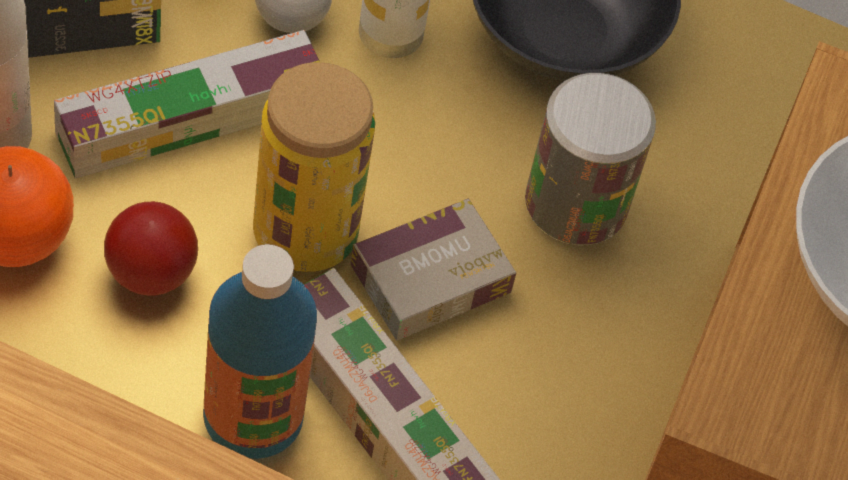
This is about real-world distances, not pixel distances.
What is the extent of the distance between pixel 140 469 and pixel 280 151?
1.713 ft

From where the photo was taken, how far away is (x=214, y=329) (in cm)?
143.2

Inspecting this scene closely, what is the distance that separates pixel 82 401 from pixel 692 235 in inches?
29.26

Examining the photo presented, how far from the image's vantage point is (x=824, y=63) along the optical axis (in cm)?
146.3

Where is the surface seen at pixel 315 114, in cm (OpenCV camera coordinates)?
(-6.9, -8.0, 150.0)

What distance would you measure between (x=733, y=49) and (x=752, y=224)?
0.393 metres

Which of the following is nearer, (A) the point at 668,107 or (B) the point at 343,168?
(B) the point at 343,168

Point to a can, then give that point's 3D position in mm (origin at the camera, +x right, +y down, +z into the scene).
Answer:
(589, 158), at (110, -54, 1560)

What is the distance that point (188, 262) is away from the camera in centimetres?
156.0

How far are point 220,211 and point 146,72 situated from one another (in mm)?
129

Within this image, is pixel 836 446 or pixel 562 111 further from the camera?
pixel 562 111

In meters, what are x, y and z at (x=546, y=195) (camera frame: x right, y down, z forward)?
(0.084, -0.031, 1.616)

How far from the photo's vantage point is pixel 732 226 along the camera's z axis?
65.86 inches

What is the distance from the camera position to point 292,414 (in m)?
1.503

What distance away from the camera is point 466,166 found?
167.6 centimetres

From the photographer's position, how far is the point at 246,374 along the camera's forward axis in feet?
4.728

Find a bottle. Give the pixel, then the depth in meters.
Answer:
(259, 356), 1.424 meters

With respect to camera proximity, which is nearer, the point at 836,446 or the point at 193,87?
the point at 836,446

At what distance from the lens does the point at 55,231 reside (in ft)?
5.100
